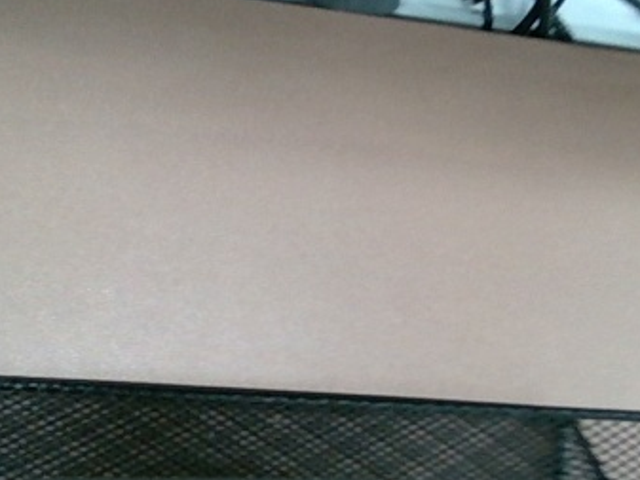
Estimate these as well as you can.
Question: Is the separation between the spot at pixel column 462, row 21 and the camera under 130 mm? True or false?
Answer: False

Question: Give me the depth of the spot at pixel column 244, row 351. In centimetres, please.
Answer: 27.0 cm

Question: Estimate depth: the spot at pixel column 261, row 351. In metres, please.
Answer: 0.271 m

